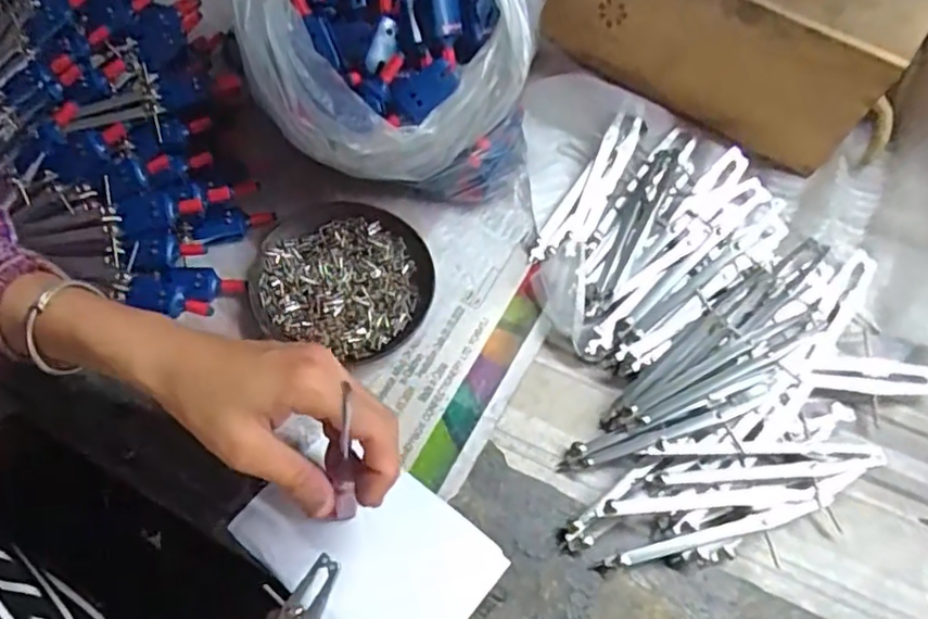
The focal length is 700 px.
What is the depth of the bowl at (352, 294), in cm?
46.3
